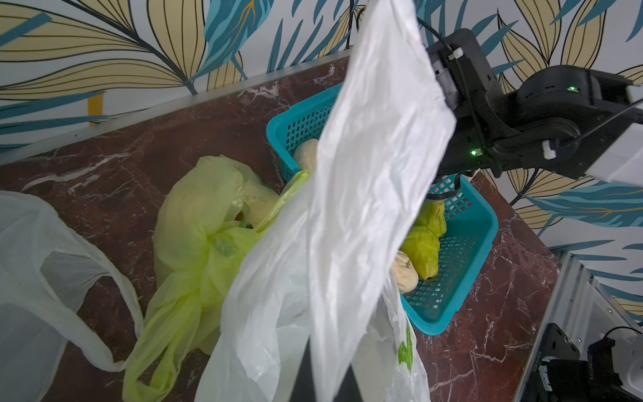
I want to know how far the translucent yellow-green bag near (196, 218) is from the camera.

252 mm

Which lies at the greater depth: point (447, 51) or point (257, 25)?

point (257, 25)

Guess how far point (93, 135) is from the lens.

387 mm

